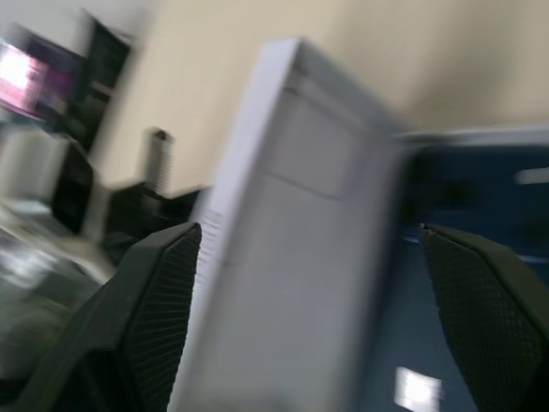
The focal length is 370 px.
In this photo, does the spot at pixel [170, 279] lie less than 0.1 m from the point the shot was taken from? (Y/N) -> Y
What depth does the camera see the spot at pixel [83, 176] at? No need to be exact. Use a full sentence. -> Along the camera's viewing axis, the spot at pixel [83, 176] is 0.19 m out.
Depth reading at the spot at pixel [163, 143]? No need to be exact. Use a full sentence. -> The depth of the spot at pixel [163, 143] is 0.23 m.
How far from the camera would you say the spot at pixel [510, 301] is? No need to be exact. Use a full sentence. -> Along the camera's viewing axis, the spot at pixel [510, 301] is 0.06 m out.
The spot at pixel [462, 310] or the spot at pixel [290, 47], farther from camera? Use a full sentence. -> Comparing the spot at pixel [290, 47] and the spot at pixel [462, 310], the more distant object is the spot at pixel [290, 47].
Need depth of the spot at pixel [492, 325] from the camera. No need to be exact. Use a full sentence. -> The spot at pixel [492, 325] appears at a camera distance of 0.07 m.
